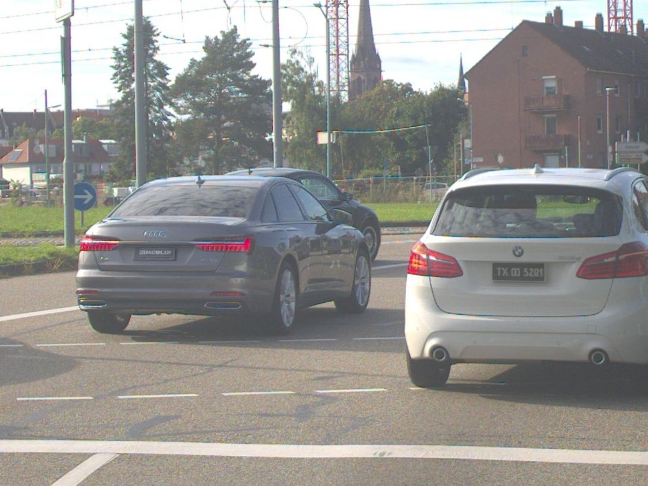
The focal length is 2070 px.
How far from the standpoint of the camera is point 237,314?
17.7 meters

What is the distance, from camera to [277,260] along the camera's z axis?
17.9 m

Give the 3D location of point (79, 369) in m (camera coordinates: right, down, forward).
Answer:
(-1.88, 0.96, 15.91)

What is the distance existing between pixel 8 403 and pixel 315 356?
374 cm

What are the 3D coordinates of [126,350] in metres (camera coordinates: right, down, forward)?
(-1.66, 0.89, 17.40)

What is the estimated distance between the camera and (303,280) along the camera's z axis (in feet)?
61.6

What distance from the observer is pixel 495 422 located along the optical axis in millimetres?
12772

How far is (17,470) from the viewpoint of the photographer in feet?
34.9

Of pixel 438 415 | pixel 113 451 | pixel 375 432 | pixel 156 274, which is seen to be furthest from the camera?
pixel 156 274

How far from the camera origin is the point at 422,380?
45.7ft

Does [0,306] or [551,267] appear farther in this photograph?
[0,306]

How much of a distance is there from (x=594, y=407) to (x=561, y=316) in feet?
2.13

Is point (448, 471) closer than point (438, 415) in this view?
Yes

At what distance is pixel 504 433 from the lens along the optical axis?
12.3 meters

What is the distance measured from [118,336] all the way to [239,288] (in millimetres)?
1612

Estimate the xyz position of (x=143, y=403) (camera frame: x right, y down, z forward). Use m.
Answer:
(-1.19, 1.05, 13.65)

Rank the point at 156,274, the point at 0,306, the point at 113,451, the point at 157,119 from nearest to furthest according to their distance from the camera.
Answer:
1. the point at 113,451
2. the point at 156,274
3. the point at 0,306
4. the point at 157,119

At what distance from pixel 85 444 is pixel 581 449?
9.04 ft

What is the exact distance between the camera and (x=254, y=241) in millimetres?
17795

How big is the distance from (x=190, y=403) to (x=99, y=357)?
10.9ft

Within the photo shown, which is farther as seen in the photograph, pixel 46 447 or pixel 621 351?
pixel 621 351

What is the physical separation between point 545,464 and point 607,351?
2.48 meters

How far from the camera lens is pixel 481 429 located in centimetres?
1238
